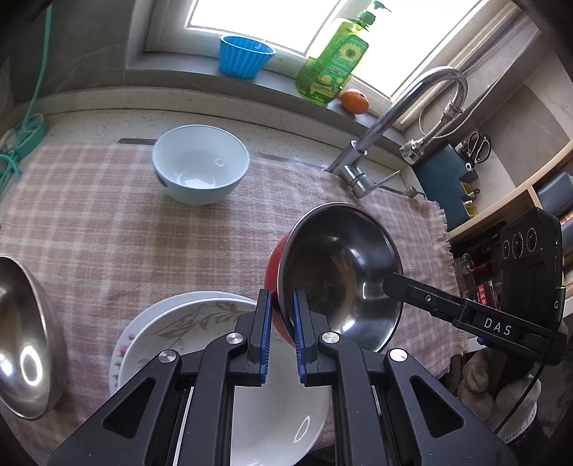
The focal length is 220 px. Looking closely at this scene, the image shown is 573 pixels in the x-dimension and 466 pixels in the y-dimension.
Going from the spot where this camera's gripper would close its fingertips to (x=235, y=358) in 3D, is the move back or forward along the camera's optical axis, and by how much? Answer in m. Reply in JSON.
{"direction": "back", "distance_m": 0.059}

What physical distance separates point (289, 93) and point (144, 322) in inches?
16.50

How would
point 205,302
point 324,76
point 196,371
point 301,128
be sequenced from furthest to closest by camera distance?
point 301,128
point 324,76
point 205,302
point 196,371

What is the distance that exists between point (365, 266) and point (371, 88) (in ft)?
1.938

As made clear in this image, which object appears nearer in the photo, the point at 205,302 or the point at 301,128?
the point at 205,302

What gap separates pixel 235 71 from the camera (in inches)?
11.67

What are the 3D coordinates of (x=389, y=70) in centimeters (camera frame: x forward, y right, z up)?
(43.1, 30.2, 47.2)

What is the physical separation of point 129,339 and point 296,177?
0.294m

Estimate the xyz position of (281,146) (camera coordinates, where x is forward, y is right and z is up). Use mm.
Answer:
(389, -2, 173)

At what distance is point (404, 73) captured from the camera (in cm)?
43.1

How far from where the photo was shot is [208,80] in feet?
0.958

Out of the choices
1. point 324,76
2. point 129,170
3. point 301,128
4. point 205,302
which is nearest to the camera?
point 205,302

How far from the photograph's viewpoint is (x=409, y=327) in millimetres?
299

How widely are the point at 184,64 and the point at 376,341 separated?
0.474 metres

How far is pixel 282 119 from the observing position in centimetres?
38.8

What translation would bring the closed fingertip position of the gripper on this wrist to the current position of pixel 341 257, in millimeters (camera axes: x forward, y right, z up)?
(26, 43, 21)

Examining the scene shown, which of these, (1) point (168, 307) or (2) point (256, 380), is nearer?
(2) point (256, 380)

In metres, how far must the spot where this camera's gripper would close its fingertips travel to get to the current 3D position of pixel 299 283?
0.027

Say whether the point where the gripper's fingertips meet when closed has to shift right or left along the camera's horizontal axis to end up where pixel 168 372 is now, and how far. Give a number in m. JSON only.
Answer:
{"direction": "left", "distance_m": 0.038}

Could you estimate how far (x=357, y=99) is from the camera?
0.391m

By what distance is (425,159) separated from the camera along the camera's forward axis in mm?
509

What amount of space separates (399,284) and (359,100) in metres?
0.431

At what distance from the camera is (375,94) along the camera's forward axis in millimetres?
491

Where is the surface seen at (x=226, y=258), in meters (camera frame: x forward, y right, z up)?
(0.221, -0.057, -0.020)

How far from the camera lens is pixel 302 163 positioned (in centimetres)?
36.3

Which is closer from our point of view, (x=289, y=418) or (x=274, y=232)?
(x=289, y=418)

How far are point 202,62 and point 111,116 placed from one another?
19.7 cm
